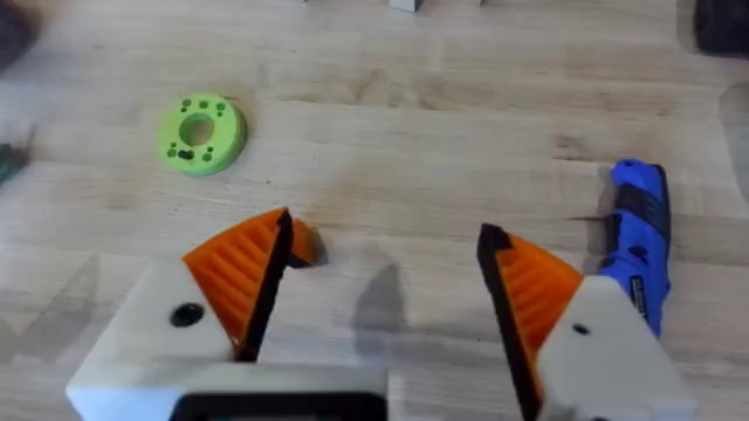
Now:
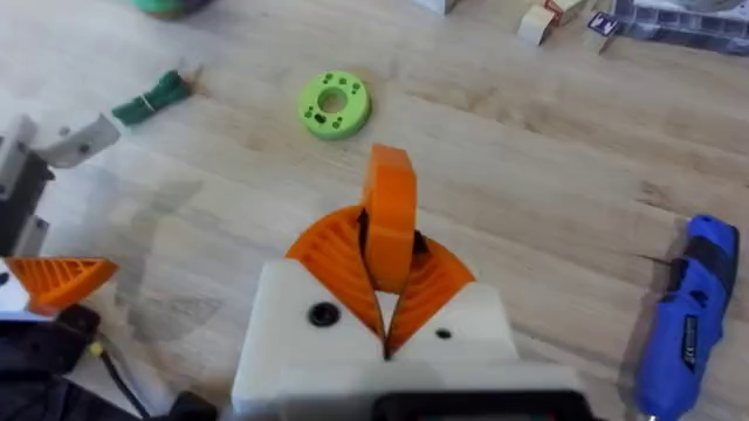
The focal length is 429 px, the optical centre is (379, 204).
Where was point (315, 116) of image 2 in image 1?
[179, 153]
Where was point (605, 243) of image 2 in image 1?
[533, 215]
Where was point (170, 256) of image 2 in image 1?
[48, 363]
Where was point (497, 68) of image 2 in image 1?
[376, 47]
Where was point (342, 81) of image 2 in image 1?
[203, 104]
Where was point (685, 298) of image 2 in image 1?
[625, 258]
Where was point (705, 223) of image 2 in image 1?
[628, 169]
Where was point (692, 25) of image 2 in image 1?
out of view
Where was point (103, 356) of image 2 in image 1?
out of view
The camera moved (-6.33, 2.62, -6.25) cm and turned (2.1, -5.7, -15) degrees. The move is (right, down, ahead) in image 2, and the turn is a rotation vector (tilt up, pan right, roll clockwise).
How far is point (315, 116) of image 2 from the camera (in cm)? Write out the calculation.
Same point in image 1: (179, 153)
Lens distortion: small
Corrected for the turn = (179, 153) rotated by (-2.1, 5.7, 15) degrees = (246, 128)
Shift in x = 246 - 315 = -69 px
Pixels from centre = 246 - 379 = -133 px
Depth = (focal length * move right - pixels from centre * move ahead) / shift = (429 * (-6.33) - (-133) * (-6.25)) / (-69) = (-2715.57 - 831.25) / (-69) = -3546.82 / (-69) = 51.4 cm
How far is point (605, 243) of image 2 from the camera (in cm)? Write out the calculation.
Same point in image 1: (533, 215)
Lens distortion: small
Corrected for the turn = (533, 215) rotated by (-2.1, 5.7, 15) degrees = (573, 278)
Shift in y = 278 - 243 = 35 px
Pixels from centre = 278 - 204 = 74 px
Depth = (focal length * move down - pixels from centre * move ahead) / shift = (429 * 2.62 - 74 * (-6.25)) / 35 = (1123.98 - (-462.5)) / 35 = 1586.48 / 35 = 45.3 cm
